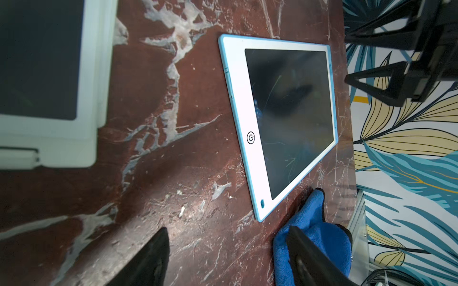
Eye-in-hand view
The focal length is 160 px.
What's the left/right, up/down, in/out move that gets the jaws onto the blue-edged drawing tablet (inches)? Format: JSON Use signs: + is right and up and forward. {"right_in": 2.6, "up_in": 2.7, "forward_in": 6.4}
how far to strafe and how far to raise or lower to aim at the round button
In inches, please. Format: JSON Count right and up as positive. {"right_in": 0.9, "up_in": 0.5}
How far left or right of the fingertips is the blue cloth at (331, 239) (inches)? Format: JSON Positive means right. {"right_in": 6.1}
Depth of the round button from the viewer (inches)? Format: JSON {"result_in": 6.9}
